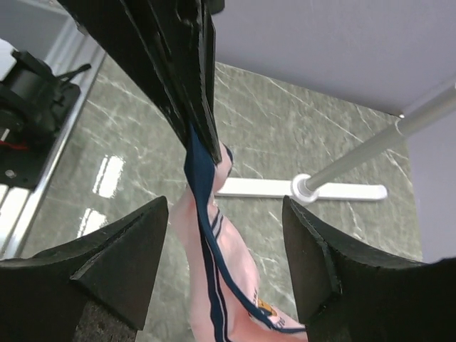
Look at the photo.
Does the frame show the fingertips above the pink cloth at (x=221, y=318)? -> Yes.
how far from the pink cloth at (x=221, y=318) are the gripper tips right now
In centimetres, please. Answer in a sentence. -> That's about 7.4 centimeters.
